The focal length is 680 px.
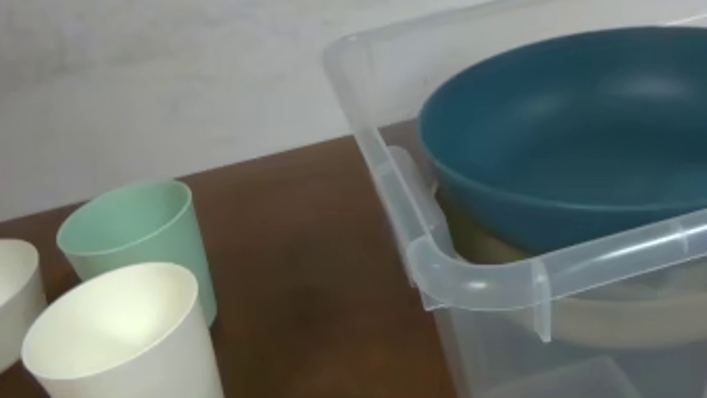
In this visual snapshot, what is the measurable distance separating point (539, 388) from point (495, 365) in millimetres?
22

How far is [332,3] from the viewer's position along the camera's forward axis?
1.893 ft

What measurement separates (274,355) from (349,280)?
0.073 metres

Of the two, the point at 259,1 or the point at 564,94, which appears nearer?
the point at 564,94

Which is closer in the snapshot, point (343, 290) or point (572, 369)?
point (572, 369)

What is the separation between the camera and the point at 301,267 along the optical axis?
1.491ft

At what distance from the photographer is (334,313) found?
0.405m

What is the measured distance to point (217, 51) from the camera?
22.78 inches

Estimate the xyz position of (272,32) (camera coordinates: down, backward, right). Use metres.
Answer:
(-0.141, -0.579, -0.068)

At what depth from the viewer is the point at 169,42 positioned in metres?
0.570

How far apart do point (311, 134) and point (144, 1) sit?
17.8cm

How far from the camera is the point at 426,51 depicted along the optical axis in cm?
41.5

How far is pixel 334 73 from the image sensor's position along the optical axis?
381 millimetres

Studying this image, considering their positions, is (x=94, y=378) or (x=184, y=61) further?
(x=184, y=61)

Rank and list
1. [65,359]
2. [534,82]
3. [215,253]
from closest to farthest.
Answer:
1. [65,359]
2. [534,82]
3. [215,253]

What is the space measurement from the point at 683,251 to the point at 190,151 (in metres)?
0.491

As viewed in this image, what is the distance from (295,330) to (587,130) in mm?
205

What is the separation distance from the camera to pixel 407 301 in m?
0.400

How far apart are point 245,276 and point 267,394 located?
118 mm

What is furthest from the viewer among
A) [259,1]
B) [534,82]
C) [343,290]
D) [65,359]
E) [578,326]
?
[259,1]

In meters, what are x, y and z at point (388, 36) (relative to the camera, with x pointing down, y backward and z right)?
(-0.097, -0.406, 0.022)

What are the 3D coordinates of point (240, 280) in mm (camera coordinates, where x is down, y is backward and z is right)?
(54, -457, -74)

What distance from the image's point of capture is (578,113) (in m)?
0.385
